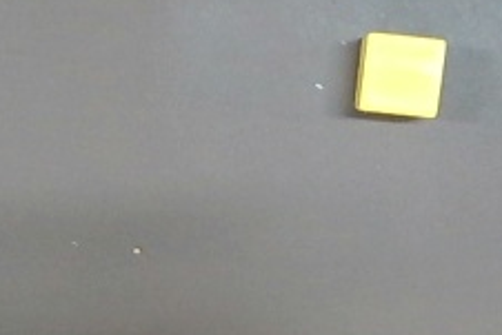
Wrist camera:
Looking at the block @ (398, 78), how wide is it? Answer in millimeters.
about 55 millimeters
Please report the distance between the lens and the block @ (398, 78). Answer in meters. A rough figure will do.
about 0.54 meters
